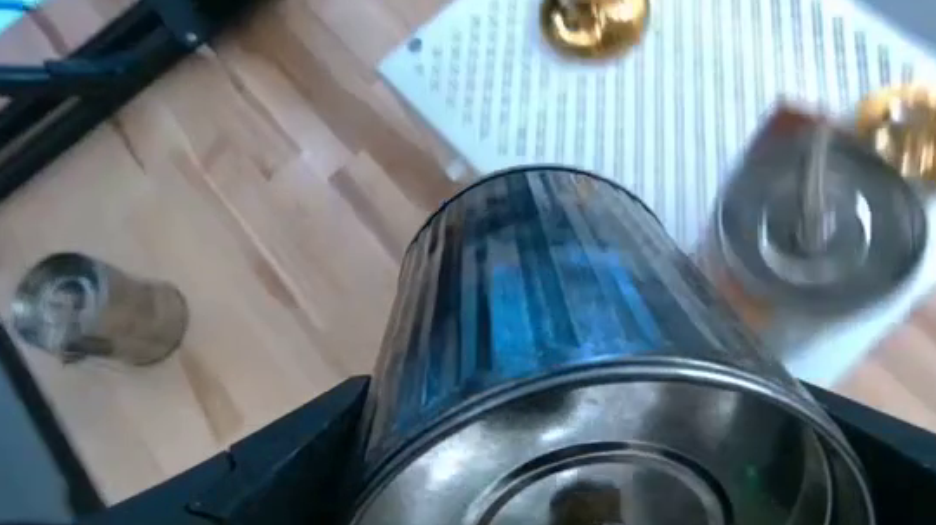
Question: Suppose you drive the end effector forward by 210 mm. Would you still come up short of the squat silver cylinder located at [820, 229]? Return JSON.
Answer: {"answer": false}

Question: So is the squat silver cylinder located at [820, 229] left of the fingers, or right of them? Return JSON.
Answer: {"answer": "right"}

